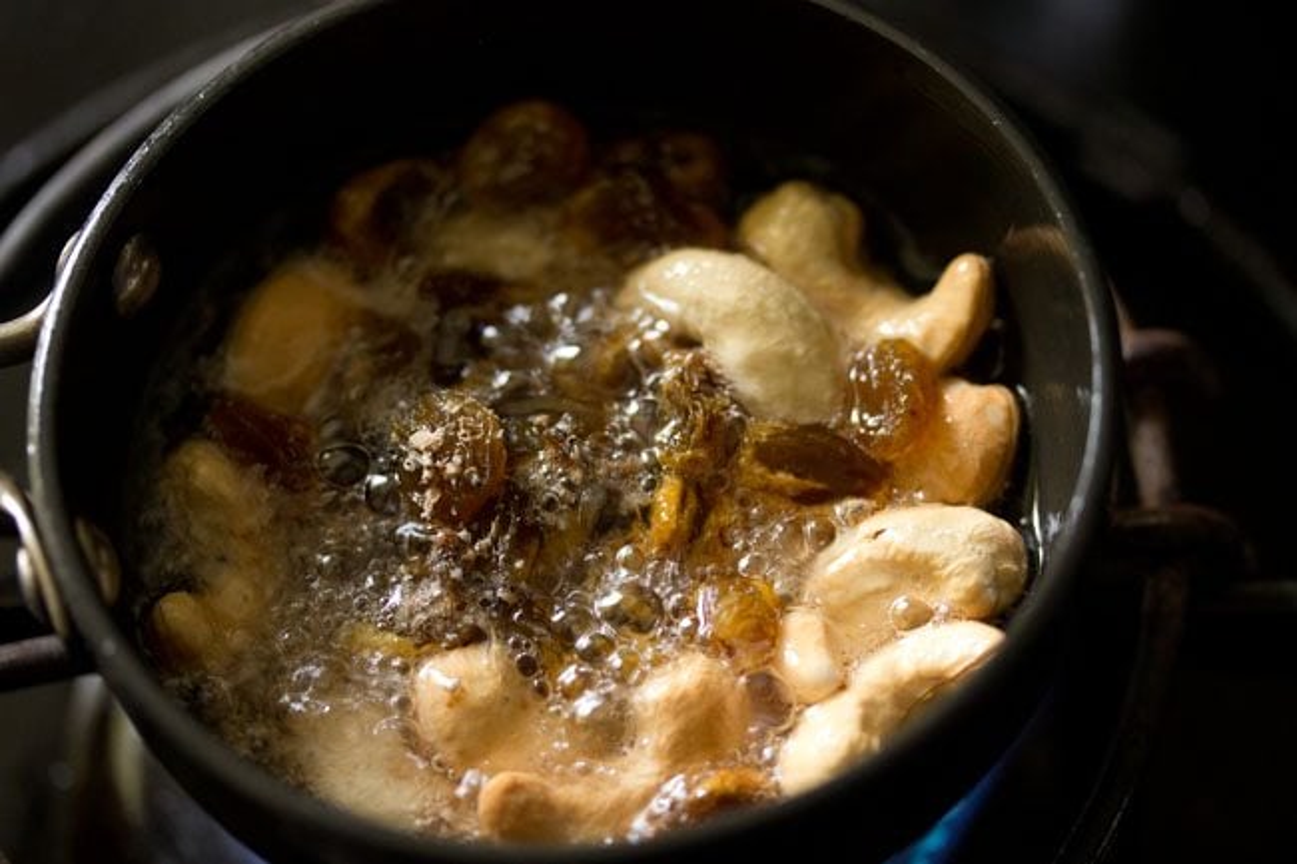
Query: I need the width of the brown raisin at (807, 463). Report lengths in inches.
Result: approx. 0.3 inches
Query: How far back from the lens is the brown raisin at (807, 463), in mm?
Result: approx. 242 millimetres
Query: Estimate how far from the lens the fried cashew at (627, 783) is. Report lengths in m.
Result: approx. 0.222 metres
